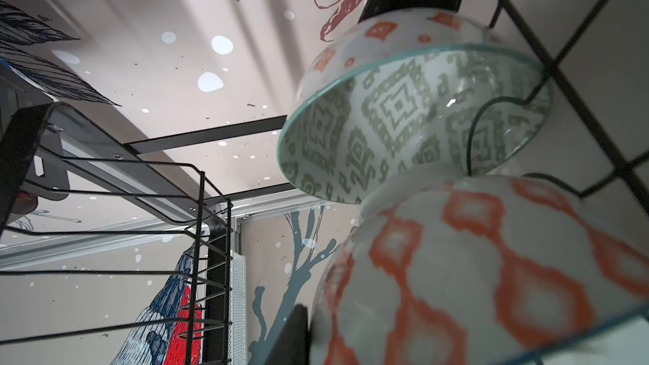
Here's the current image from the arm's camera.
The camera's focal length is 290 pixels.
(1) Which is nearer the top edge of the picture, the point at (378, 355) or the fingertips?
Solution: The fingertips are nearer the top of the picture than the point at (378, 355).
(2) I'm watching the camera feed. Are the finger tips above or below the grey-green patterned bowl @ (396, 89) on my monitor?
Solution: The finger tips appear below the grey-green patterned bowl @ (396, 89) in the image.
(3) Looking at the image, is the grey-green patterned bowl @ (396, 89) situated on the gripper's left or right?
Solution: The answer is right.
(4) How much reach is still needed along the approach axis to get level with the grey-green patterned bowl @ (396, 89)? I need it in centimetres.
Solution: 10.0 centimetres forward.
